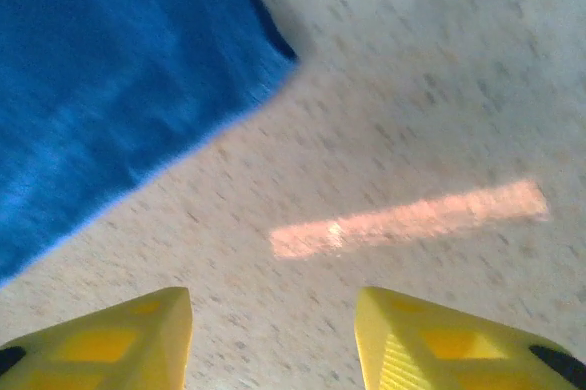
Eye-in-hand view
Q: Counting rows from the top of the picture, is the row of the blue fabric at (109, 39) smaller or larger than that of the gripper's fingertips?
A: Smaller.
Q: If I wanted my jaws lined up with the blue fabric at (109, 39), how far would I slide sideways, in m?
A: Left 0.063 m.
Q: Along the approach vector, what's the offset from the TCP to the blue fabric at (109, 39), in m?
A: 0.087 m.
